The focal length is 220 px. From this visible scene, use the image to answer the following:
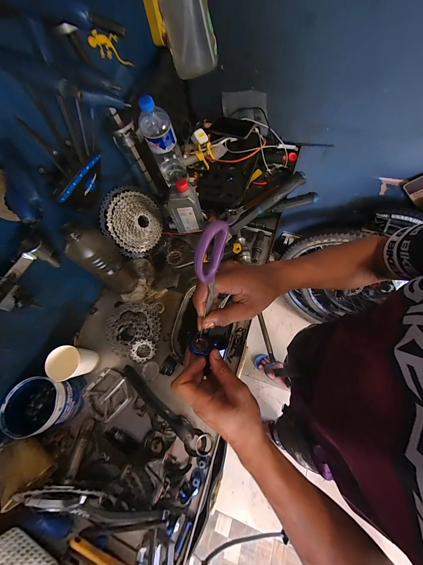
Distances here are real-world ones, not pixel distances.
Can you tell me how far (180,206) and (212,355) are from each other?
401 millimetres

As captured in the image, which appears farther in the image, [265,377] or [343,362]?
[265,377]

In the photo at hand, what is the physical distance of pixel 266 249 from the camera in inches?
24.79

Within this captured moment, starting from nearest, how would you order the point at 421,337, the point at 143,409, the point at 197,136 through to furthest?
the point at 421,337, the point at 143,409, the point at 197,136

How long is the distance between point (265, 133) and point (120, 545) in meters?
1.131

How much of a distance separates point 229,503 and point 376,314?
1.348 m

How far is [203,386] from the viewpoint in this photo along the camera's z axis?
297 mm

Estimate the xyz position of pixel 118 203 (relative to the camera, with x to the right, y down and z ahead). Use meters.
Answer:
(-0.237, -0.210, 0.561)

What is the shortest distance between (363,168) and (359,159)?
4.1 centimetres

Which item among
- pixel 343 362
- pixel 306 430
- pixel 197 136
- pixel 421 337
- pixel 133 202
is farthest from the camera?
pixel 197 136

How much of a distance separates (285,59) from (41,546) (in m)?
1.236

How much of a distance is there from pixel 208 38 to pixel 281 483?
54.3 cm

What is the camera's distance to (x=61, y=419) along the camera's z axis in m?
0.474

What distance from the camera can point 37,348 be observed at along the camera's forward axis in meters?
0.506

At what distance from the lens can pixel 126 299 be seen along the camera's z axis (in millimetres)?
618

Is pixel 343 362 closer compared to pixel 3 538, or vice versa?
pixel 343 362

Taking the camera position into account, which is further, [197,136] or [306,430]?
[197,136]

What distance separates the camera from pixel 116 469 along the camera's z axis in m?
0.486

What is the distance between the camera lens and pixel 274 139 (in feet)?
2.468

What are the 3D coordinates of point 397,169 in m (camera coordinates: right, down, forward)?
(0.659, -0.404, 0.707)

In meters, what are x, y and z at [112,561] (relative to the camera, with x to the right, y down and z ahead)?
(-0.170, 0.484, 0.423)

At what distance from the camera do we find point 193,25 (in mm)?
237

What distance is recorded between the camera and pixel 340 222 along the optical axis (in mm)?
977
